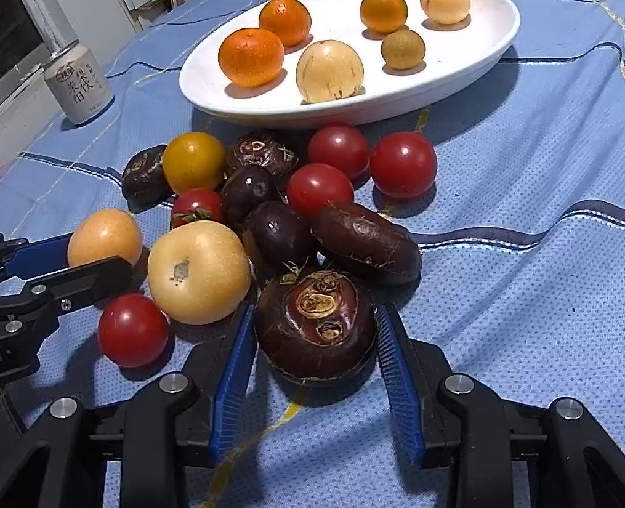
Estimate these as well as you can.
Compared with pixel <32, 380>, is pixel <308, 326> closer to the camera? Yes
Along the viewing direction, how far away is pixel <399, 398>? Measure in meters. Digits only. 0.088
Pixel <510, 76> vs pixel <441, 210>: is the first one farther from the camera? Yes
For pixel <398, 216> and pixel <437, 110>, whose distance to the camera is larger? pixel <437, 110>
